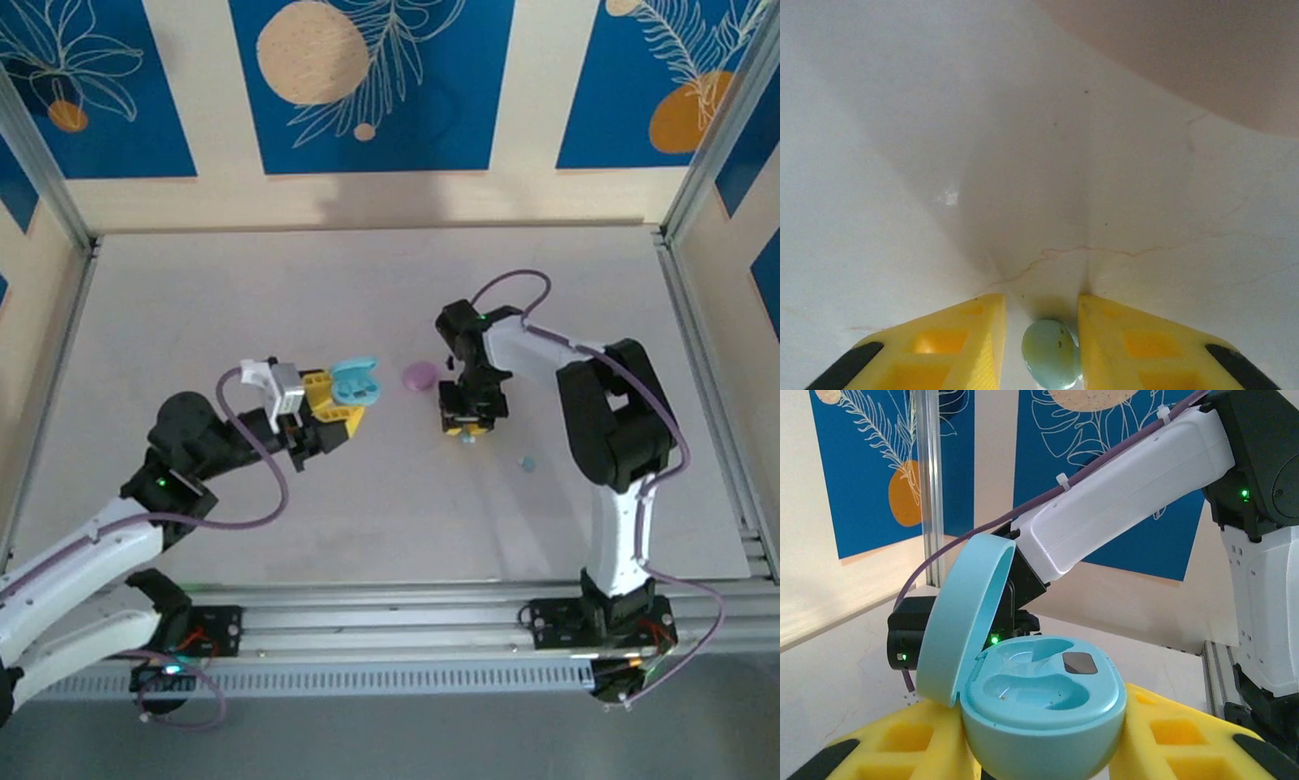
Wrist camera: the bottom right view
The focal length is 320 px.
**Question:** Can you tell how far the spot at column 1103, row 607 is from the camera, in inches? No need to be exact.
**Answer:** 31

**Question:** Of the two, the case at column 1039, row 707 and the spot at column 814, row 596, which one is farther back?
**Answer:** spot at column 814, row 596

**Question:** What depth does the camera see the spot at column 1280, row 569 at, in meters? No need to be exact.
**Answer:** 0.28

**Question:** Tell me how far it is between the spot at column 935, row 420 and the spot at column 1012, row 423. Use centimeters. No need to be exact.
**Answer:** 21

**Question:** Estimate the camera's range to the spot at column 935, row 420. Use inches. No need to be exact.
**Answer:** 31

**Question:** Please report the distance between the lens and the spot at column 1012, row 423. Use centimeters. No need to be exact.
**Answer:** 72

